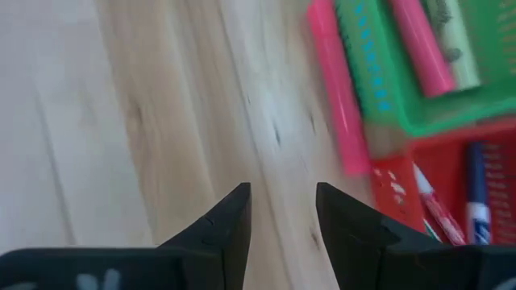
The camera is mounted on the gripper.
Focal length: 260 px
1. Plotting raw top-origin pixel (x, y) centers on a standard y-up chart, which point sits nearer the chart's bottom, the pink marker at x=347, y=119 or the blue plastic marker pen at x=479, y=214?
the pink marker
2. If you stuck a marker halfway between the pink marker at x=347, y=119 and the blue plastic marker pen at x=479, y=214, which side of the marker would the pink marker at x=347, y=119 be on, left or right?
left
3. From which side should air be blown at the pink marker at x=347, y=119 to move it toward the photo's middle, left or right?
right
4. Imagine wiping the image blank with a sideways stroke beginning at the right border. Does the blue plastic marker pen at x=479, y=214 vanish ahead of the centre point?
yes
